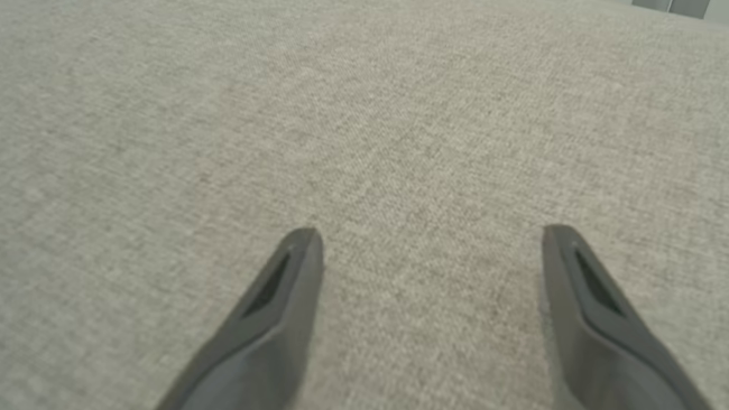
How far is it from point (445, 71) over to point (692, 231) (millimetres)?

86 mm or so.

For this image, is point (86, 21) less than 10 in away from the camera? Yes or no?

Yes.

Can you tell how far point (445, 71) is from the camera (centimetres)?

Close to 16.9 cm.

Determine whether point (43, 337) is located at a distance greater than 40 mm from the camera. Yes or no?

Yes.

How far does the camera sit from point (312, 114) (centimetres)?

15.0 cm, roughly.

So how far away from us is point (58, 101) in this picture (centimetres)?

Roughly 15.8 cm from the viewpoint.

